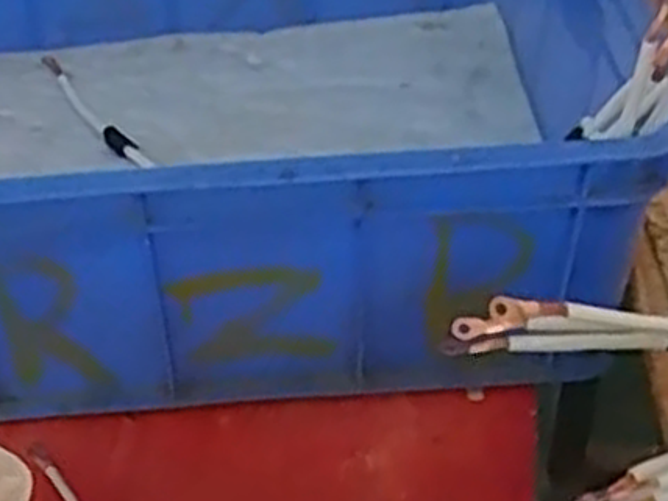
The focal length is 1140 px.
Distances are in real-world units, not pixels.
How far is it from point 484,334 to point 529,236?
8.7 cm

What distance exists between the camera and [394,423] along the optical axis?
2.351 feet

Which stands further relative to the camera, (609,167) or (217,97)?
(217,97)

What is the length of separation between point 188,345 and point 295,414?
3.21 inches

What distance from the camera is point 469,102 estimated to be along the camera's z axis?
94.2cm

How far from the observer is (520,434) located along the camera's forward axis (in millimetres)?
710

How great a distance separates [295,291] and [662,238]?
249 millimetres

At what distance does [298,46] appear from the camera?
0.987m

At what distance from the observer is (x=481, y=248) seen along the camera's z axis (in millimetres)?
660

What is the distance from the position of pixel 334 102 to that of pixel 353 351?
1.003 ft

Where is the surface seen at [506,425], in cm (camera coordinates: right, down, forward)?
(10.6, 10.8, 71.6)

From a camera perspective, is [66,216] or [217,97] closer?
[66,216]

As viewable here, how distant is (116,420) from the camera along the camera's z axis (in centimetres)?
72.1

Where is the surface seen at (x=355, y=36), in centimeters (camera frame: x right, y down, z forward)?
(1.8, -18.3, 98.4)

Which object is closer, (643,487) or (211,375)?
(643,487)

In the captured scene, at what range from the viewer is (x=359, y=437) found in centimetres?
71.1

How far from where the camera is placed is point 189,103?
959mm

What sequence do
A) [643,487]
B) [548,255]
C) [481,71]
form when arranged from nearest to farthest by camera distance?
[643,487] < [548,255] < [481,71]

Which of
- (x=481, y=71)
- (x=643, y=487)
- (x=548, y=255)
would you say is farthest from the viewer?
(x=481, y=71)

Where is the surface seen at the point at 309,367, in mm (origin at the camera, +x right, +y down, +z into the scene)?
(-16, 74, 725)

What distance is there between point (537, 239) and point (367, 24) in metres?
0.390

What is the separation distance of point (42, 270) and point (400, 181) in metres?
0.210

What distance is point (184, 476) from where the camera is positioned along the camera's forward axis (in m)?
0.696
